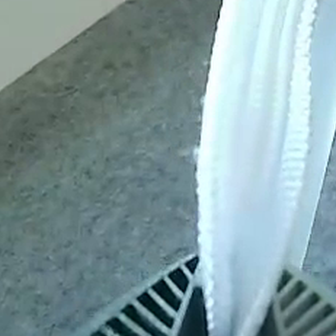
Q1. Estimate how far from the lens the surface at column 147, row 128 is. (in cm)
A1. Roughly 55.0 centimeters.

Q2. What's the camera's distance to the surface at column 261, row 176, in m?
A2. 0.132 meters, roughly.

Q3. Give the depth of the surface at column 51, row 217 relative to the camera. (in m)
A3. Roughly 0.504 meters from the viewpoint.

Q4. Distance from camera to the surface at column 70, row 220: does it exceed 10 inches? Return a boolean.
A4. True

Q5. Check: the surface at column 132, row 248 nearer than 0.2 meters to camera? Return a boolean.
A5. False

